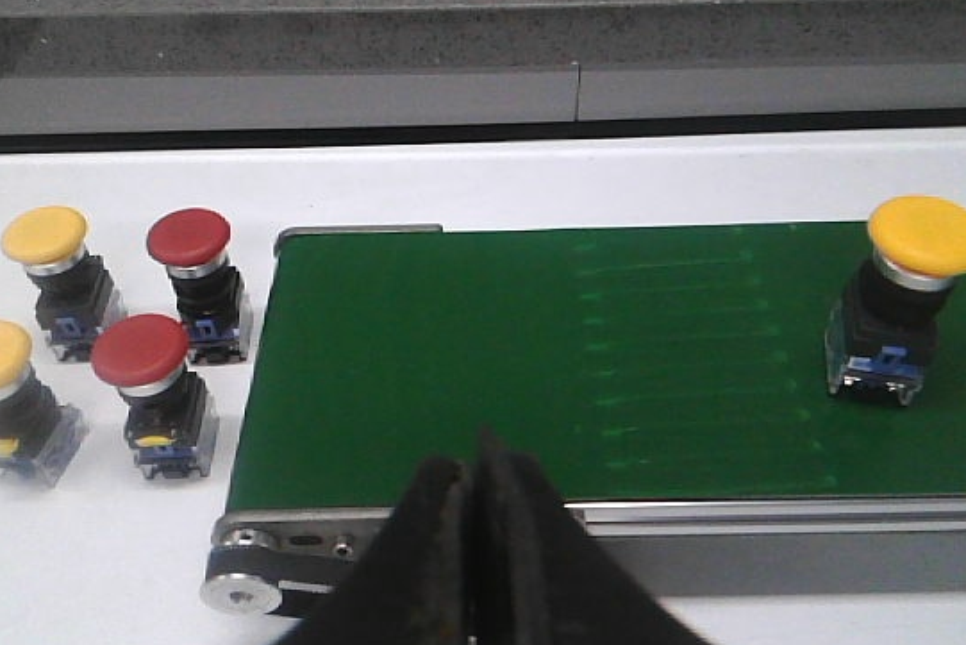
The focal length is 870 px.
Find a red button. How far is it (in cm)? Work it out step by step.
Location: (188, 238)
Edge pixels: (149, 237), (229, 237)
Size in the image = 229 - 149 = 80 px
Real size: about 3.7 cm
Depth = focal length * real size / size in the image = 870 * 3.7 / 80 = 40.2 cm
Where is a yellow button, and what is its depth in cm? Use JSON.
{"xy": [934, 238], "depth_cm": 30.7}
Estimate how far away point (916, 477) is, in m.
0.316
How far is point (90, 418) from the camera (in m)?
0.430
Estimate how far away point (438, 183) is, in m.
0.551
